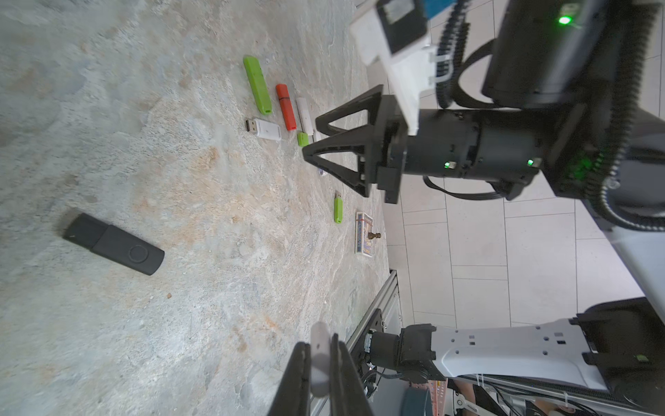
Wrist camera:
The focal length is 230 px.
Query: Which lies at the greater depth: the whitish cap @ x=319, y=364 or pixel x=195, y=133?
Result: pixel x=195, y=133
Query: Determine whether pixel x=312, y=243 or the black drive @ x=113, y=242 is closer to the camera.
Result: black drive @ x=113, y=242
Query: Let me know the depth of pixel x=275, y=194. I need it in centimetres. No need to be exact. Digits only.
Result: 29
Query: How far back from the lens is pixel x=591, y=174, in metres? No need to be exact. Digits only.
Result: 0.17
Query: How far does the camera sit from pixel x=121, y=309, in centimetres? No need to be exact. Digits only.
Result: 15
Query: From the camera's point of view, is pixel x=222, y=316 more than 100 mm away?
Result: Yes.
